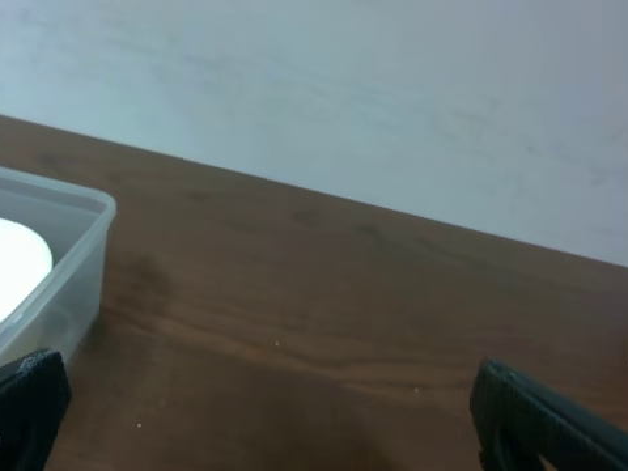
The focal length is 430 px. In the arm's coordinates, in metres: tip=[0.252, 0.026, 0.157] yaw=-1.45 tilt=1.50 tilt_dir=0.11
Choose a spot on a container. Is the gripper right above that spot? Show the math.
Container: pixel (90, 275)
Where the gripper would land: below the image
Offset right in the image ≈ -0.103 m
Offset up in the image ≈ 0.170 m
Image right, in the arm's axes = (cos(yaw), sin(yaw)) = (cos(-1.45), sin(-1.45)) = (0.121, -0.993)
Image up, in the arm's axes = (-sin(yaw), cos(yaw)) = (0.993, 0.121)
Move = offset right · image right + offset up · image up = -0.103 · (0.121, -0.993) + 0.170 · (0.993, 0.121) = (0.156, 0.123) m
Goal = tip + move = (0.252, 0.026) + (0.156, 0.123) = (0.408, 0.149) m
Distance to move = √(0.156² + 0.123²) = 0.199 m
Lined up (within 0.02 m)? 0.199 ≥ 0.02, so no
